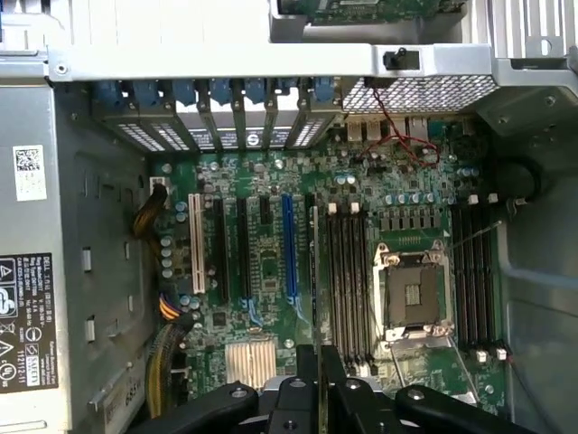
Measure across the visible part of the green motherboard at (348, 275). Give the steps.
Real size ~ 27.5 cm
Endpoints: (161, 290), (454, 267)
Apparent size = sqrt((454 - 161)**2 + (290 - 267)**2) = 294 px
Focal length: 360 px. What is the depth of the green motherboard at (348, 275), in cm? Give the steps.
Depth = focal length * real size / apparent size = 360 * 27.5 / 294 = 33.7 cm
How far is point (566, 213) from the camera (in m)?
0.274
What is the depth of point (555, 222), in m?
0.285
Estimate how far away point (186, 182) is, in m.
0.318
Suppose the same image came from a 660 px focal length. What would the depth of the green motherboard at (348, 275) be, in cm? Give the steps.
Depth = focal length * real size / apparent size = 660 * 27.5 / 294 = 61.7 cm
